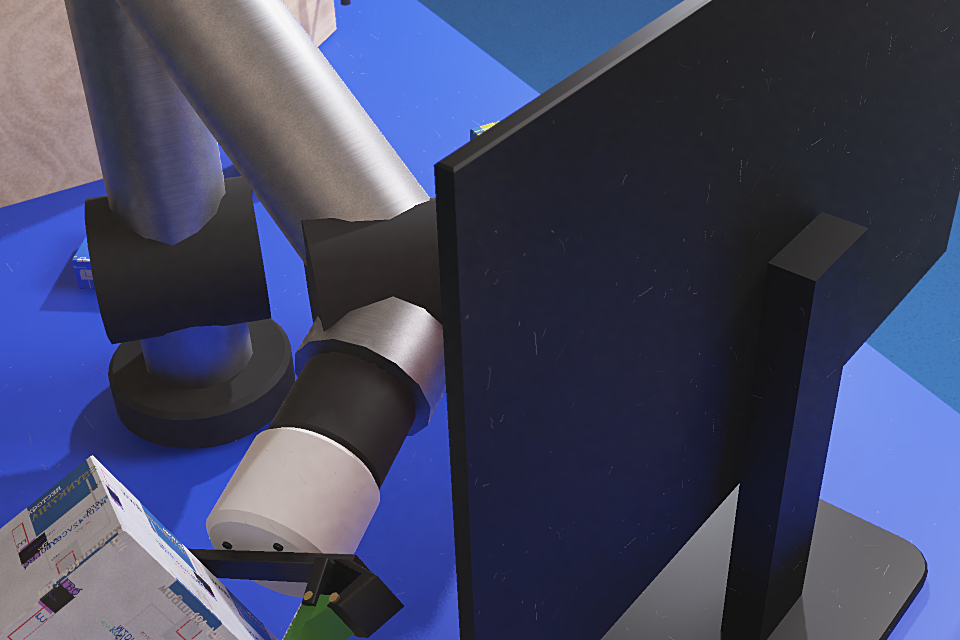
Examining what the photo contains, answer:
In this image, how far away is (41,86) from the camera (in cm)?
117.3

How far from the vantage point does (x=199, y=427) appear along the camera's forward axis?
937 mm

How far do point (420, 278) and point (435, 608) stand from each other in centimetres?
24.7

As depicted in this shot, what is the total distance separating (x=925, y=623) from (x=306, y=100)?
48.3cm

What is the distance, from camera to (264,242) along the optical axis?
1.159 meters

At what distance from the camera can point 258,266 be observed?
0.891 metres

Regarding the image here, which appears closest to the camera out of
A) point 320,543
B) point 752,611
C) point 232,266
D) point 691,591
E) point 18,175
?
point 320,543

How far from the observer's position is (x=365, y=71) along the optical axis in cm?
140.8

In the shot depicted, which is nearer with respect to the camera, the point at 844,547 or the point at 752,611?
the point at 752,611

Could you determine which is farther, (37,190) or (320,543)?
(37,190)

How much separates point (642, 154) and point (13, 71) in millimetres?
820

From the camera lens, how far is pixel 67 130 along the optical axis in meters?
1.207

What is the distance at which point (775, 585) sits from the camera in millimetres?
764

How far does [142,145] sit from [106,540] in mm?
389

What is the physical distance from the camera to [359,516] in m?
0.638

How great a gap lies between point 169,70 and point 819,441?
41.8 cm

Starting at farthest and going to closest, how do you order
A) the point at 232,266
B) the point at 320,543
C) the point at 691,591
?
the point at 232,266, the point at 691,591, the point at 320,543

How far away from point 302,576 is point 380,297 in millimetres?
150

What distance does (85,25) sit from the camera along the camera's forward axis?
0.808m

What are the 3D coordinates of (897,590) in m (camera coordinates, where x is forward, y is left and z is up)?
(0.821, -0.257, -0.166)

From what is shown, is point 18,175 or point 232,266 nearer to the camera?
point 232,266

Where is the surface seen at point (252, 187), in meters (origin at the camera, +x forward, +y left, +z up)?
(0.746, 0.127, 0.074)

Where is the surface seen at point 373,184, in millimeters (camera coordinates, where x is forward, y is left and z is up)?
(713, 57, 72)
